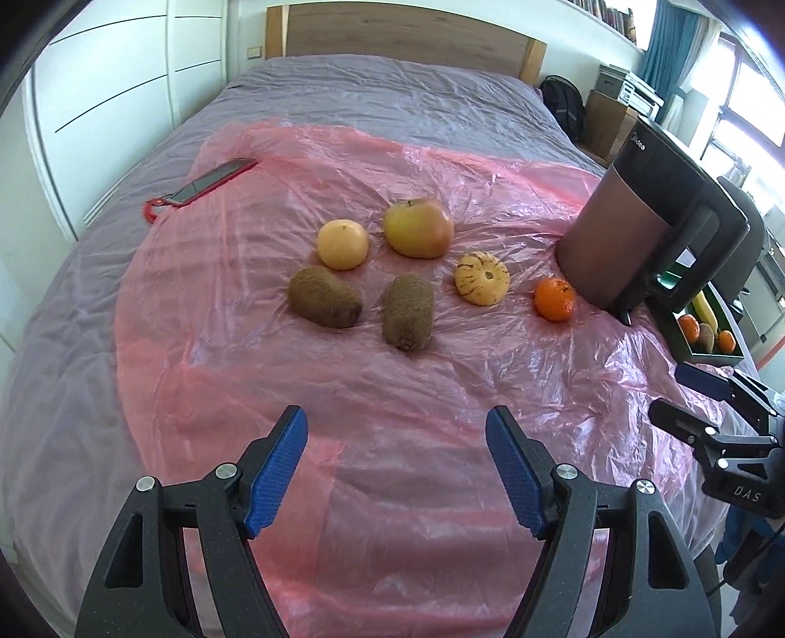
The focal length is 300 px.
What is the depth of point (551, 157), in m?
0.620
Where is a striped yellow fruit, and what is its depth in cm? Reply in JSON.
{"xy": [482, 279], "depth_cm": 26.6}
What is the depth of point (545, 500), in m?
0.062
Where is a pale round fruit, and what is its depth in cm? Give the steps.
Pixel: (342, 244)
Opposite edges: (315, 244), (369, 244)
Span in pixels = 369 − 315 = 54 px
True span ≈ 5.2 cm
Depth = focal length × true span ÷ span in pixels = 300 × 5.2 ÷ 54 = 28.9 cm
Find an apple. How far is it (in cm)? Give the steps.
Pixel: (418, 228)
Opposite edges: (382, 228), (454, 228)
Span in pixels = 454 − 382 = 72 px
True span ≈ 7.3 cm
Depth = focal length × true span ÷ span in pixels = 300 × 7.3 ÷ 72 = 30.4 cm
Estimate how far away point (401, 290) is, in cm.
24.8
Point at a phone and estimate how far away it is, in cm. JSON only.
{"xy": [211, 183], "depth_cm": 36.4}
